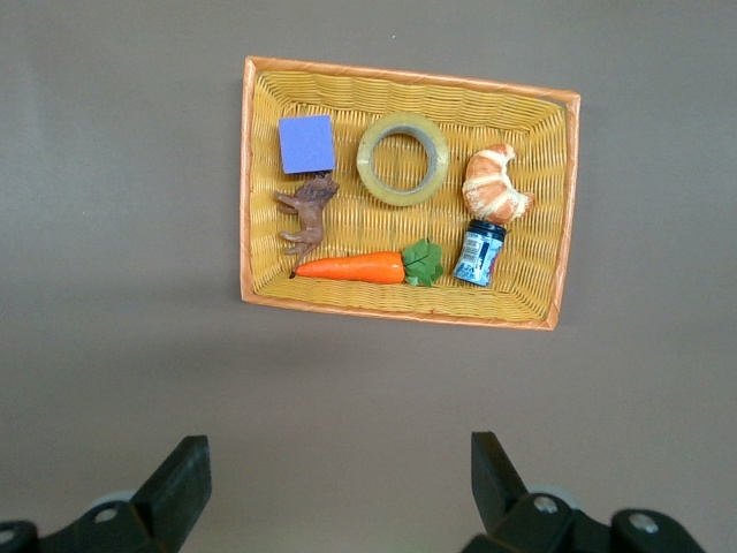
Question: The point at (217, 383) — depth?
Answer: 60.3cm

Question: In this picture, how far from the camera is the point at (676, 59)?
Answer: 57.9cm

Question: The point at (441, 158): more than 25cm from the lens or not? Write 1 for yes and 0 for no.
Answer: 1

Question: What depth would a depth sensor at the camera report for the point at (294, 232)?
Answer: 57.7cm

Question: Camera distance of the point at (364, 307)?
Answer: 54.7cm

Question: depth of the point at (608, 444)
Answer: 63.8cm

